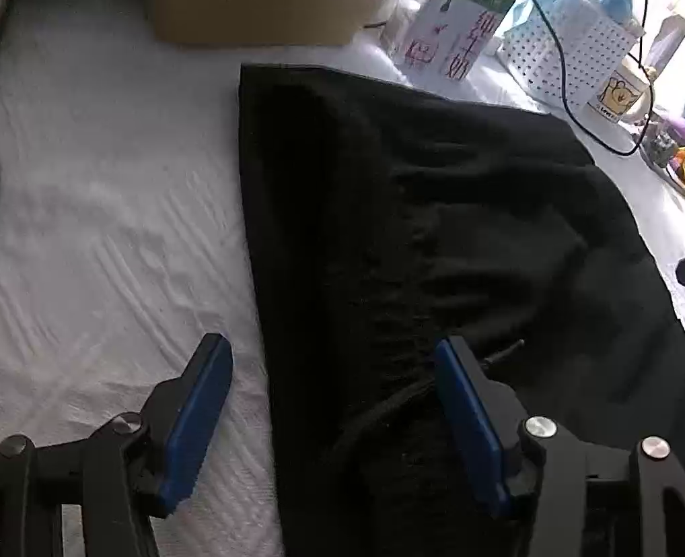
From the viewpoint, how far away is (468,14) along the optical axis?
23.4cm

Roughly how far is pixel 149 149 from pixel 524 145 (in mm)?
180

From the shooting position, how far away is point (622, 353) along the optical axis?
17.5 centimetres

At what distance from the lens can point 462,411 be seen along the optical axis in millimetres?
94

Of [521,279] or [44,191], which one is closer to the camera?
[44,191]

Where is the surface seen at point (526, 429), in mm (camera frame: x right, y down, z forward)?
(38, 32, 75)

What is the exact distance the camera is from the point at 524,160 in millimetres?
187

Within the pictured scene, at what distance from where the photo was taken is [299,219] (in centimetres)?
14.8

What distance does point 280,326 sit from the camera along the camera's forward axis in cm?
13.3

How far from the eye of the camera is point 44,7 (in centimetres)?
15.7

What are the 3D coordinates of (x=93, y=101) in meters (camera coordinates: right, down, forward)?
(-0.111, -0.076, 0.147)

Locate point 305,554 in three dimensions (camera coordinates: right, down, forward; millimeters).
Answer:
(-10, 82, 102)

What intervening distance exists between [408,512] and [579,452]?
5.9cm

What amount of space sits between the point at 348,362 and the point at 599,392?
0.410ft

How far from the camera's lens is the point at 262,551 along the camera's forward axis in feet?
0.33

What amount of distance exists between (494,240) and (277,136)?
0.10m

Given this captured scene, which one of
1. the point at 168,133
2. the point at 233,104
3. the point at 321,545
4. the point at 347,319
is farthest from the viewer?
the point at 233,104

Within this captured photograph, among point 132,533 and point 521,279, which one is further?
point 521,279

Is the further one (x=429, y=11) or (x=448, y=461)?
(x=429, y=11)

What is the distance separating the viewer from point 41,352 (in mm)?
99

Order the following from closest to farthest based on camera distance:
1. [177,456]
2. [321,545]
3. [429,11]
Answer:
[177,456] → [321,545] → [429,11]

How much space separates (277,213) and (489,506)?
4.63 inches

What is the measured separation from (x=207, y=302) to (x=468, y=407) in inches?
3.45
